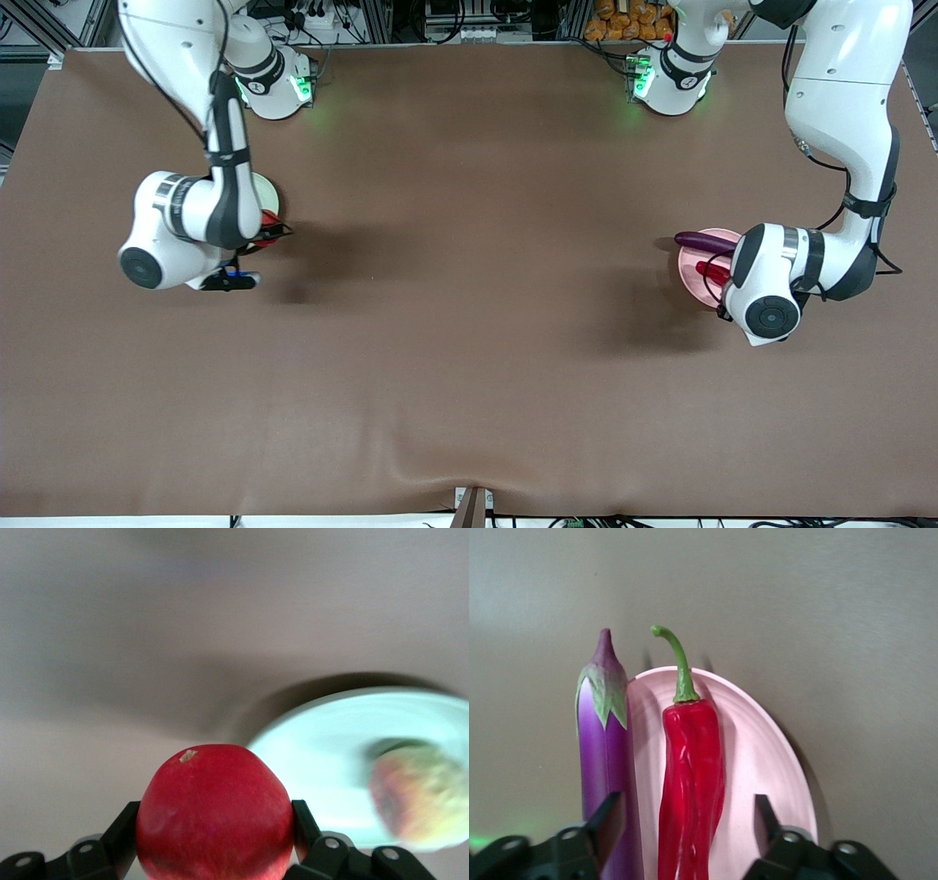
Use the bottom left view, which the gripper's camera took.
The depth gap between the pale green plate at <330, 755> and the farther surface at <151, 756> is 4.3cm.
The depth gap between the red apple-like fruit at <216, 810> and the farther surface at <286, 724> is 11.4cm.
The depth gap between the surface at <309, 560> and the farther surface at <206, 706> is 8.1cm.
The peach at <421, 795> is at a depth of 19.9cm.
